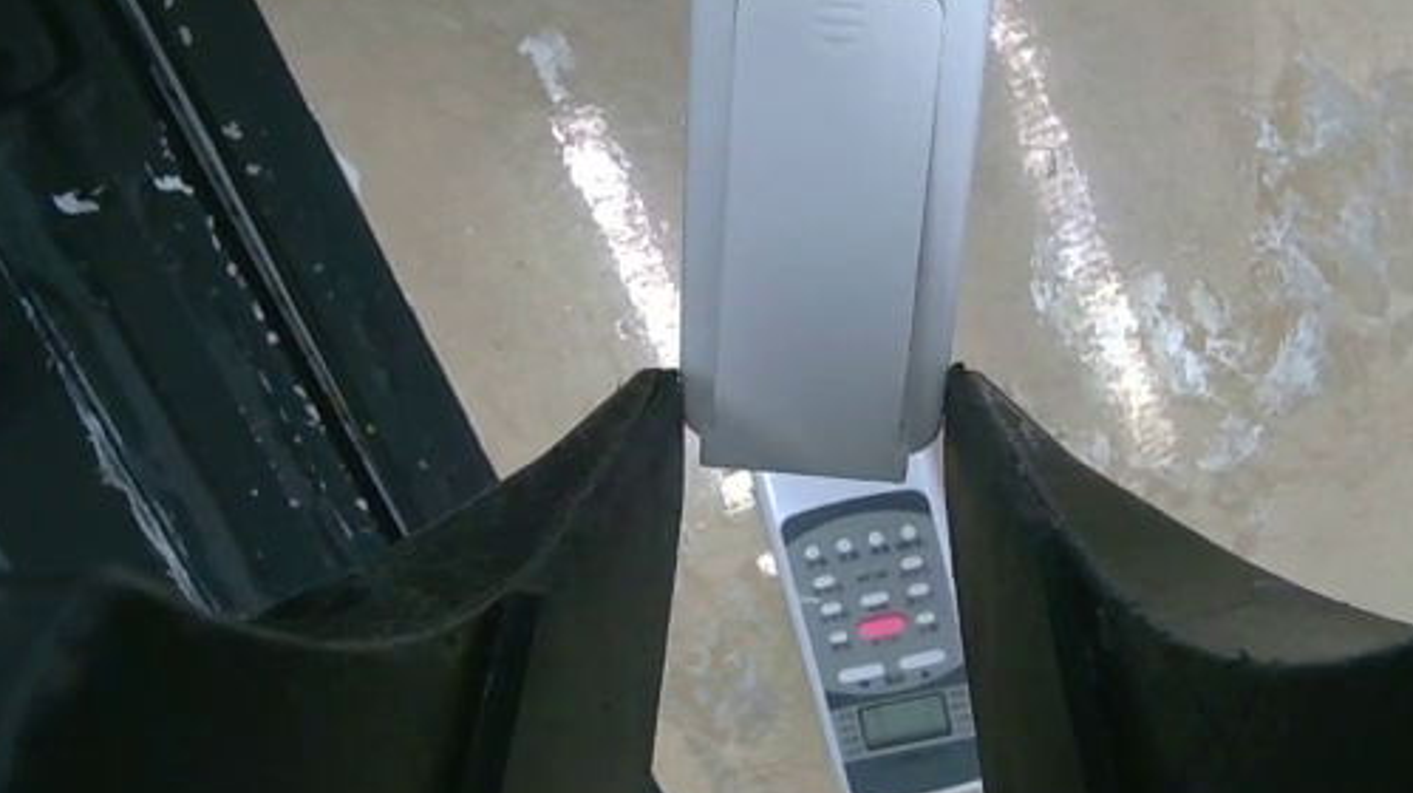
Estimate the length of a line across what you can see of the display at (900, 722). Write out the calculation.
Physical size ≈ 2.7 cm
Edges: (862, 730), (948, 713)
Size in pixels = √((948 − 862)² + (730 − 713)²) = 88 px
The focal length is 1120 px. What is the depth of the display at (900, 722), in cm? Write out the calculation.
Distance from the camera = focal length × physical size ÷ size in pixels = 1120 × 2.7 ÷ 88 = 34.4 cm
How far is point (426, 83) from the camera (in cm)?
31.7
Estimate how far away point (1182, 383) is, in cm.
33.7
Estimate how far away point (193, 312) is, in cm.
32.8
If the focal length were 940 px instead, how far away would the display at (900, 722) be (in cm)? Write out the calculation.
Distance from the camera = focal length × physical size ÷ size in pixels = 940 × 2.7 ÷ 88 = 28.8 cm
